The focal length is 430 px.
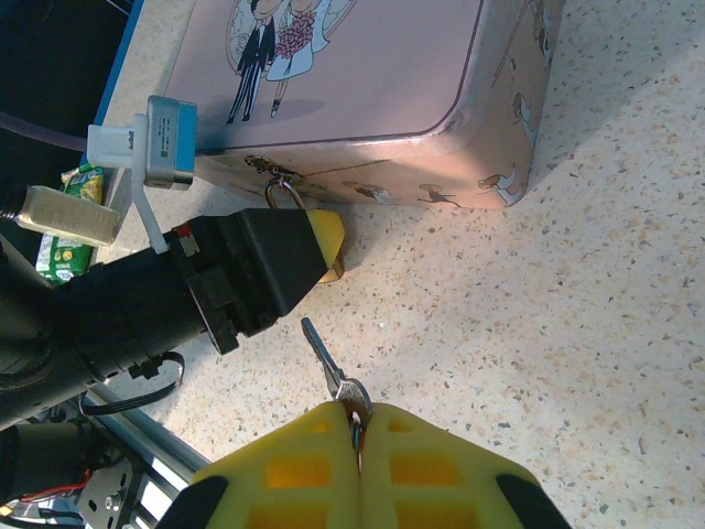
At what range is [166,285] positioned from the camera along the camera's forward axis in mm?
213

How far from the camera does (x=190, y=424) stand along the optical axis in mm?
338

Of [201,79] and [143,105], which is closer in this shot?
[201,79]

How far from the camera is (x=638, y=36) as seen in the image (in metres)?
0.21

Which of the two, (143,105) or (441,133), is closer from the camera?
(441,133)

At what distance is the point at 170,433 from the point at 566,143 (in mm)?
356

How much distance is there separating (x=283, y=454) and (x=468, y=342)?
0.549ft

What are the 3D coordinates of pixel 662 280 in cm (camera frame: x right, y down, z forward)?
(13.0, 0.5, 18.0)

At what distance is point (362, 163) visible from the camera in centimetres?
20.4

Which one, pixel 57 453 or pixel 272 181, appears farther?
pixel 57 453

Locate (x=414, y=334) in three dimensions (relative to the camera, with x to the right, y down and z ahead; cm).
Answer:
(3.4, 3.7, 24.2)

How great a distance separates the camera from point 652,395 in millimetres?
173

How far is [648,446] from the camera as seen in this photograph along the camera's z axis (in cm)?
17.0

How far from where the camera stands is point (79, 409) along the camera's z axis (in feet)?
1.38

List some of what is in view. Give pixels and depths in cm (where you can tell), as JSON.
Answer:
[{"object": "pink tin", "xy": [376, 88], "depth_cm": 18.6}, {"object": "key", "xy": [327, 363]}]

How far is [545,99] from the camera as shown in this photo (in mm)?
229

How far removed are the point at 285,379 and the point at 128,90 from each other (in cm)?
51.3

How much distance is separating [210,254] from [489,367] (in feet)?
0.49
